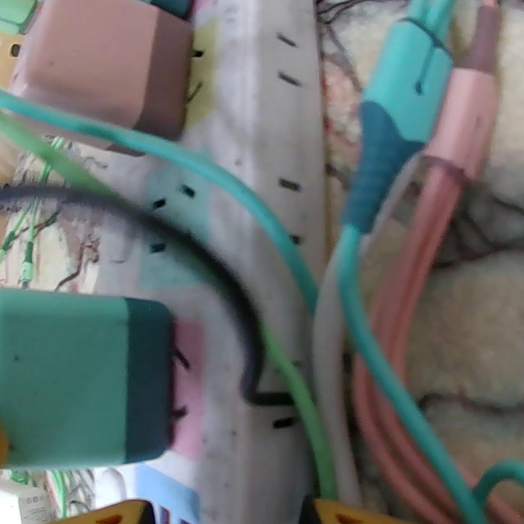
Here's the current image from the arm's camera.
If x-coordinates increased from the right edge toward the left edge, would the teal plug have a lower x-coordinate than the strip?
a: yes
b: no

b

If you edit the photo so the teal plug and the strip trade places, would the strip then be on the left or right of the teal plug?
a: right
b: left

b

